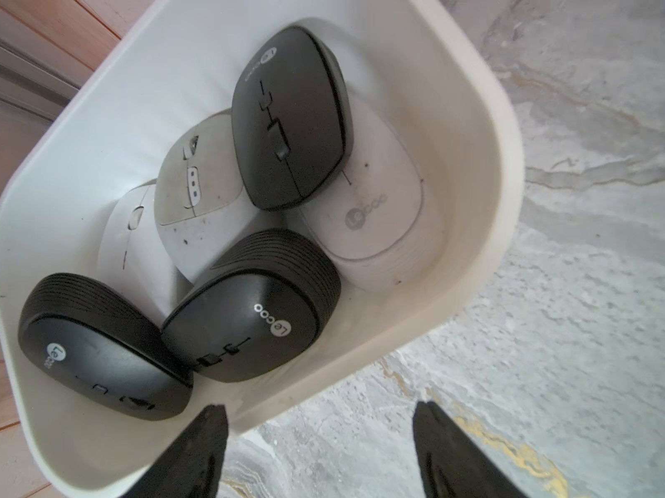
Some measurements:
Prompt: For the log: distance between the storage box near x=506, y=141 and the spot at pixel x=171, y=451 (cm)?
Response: approx. 11.7 centimeters

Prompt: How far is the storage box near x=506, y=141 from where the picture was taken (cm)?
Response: approx. 8.0 centimeters

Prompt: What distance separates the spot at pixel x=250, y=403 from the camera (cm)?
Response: approx. 10.7 centimeters

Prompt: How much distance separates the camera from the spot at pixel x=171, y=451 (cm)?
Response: approx. 6.7 centimeters

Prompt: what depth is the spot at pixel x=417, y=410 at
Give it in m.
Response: approx. 0.093 meters

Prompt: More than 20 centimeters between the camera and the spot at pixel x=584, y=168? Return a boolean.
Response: false

